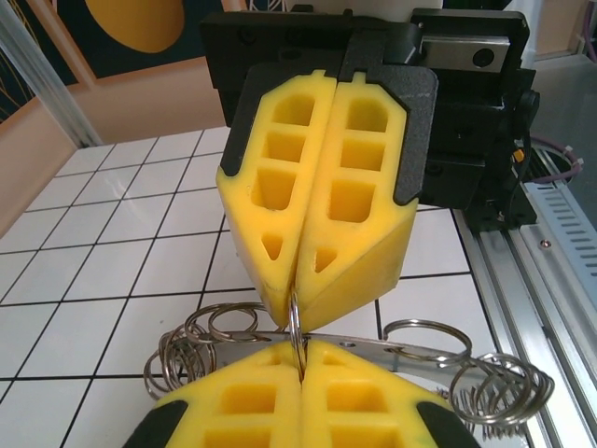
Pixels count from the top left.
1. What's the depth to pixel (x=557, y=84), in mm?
591 millimetres
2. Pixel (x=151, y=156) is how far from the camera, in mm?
698 millimetres
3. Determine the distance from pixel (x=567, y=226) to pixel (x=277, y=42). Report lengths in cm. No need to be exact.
41 centimetres
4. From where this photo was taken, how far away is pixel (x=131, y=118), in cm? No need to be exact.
81 centimetres
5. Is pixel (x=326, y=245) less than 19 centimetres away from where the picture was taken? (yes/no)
yes
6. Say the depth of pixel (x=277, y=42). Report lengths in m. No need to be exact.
0.12 metres
